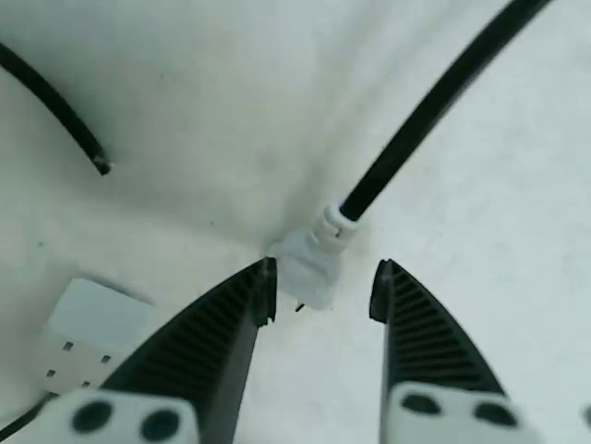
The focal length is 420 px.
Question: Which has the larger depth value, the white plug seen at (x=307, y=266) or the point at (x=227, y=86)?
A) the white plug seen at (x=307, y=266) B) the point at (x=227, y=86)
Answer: A

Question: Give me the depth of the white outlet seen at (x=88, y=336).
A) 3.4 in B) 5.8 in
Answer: B

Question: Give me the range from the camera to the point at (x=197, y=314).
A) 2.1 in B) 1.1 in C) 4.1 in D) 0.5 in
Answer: C

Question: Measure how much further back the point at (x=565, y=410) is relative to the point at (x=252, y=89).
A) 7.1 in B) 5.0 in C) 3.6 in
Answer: C

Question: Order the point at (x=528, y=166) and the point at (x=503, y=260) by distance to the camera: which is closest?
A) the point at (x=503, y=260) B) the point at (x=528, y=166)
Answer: B

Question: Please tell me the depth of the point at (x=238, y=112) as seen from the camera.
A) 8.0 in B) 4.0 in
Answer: B

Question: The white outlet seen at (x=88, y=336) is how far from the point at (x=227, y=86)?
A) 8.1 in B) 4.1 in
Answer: B

